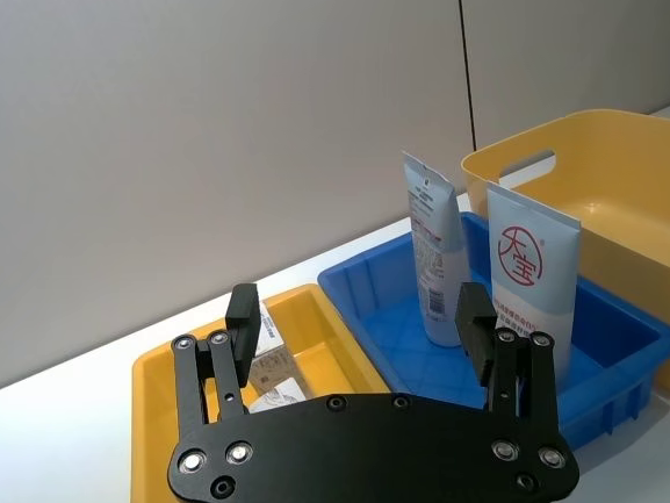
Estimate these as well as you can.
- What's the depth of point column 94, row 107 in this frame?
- I'd estimate 431 mm.
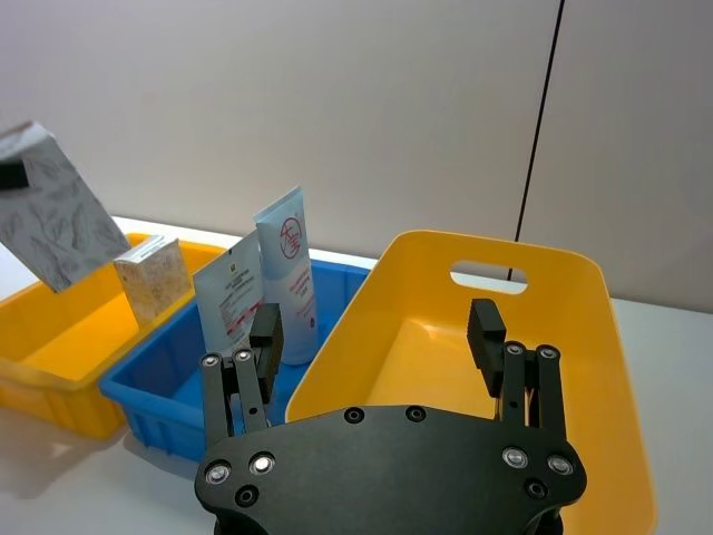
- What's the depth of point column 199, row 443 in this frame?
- I'd estimate 346 mm.
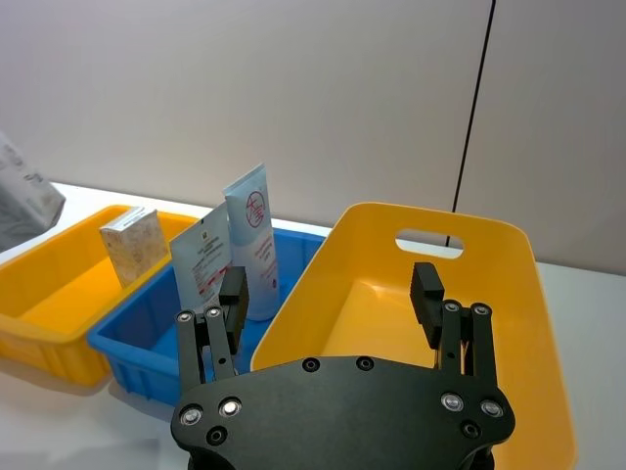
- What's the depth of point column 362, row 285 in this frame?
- I'd estimate 518 mm.
